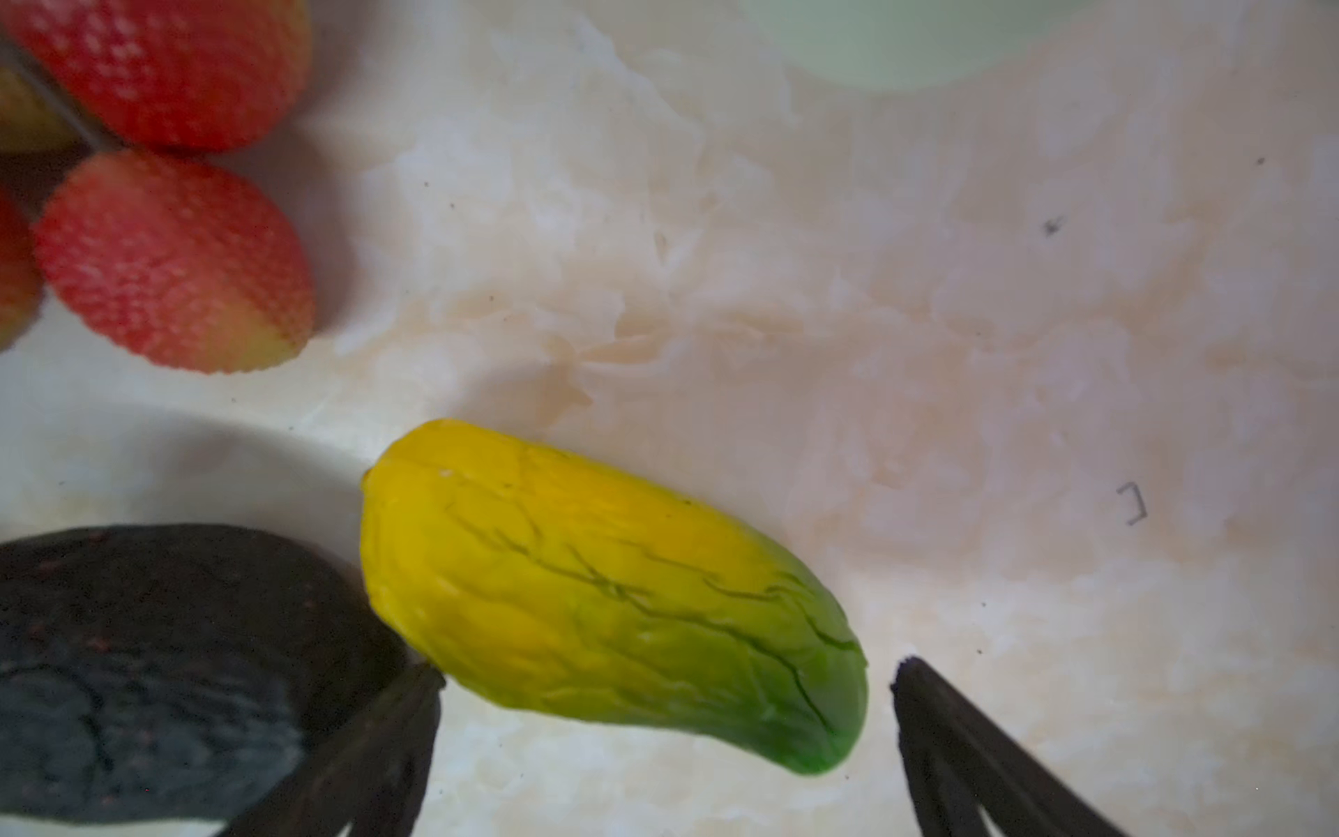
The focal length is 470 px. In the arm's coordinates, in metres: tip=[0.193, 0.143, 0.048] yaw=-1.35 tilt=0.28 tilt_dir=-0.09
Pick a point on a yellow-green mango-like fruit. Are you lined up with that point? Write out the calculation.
Yellow-green mango-like fruit: at (616, 602)
Spot straight below the gripper: (660, 686)
Gap right in the picture ≈ -0.008 m
Gap up in the picture ≈ 0.018 m
Picture right, in the arm's axes = (cos(yaw), sin(yaw)) = (cos(-1.35), sin(-1.35)) = (0.219, -0.976)
Picture up, in the arm's axes = (-sin(yaw), cos(yaw)) = (0.976, 0.219)
Move = gap right × picture right + gap up × picture up = -0.008 × (0.219, -0.976) + 0.018 × (0.976, 0.219) = (0.016, 0.012) m
Goal = tip + move = (0.193, 0.143) + (0.016, 0.012) = (0.209, 0.155) m
Distance to move = √(0.016² + 0.012²) = 0.02000 m
Lined up (within 0.02 m)? 0.02000 ≥ 0.02, so no
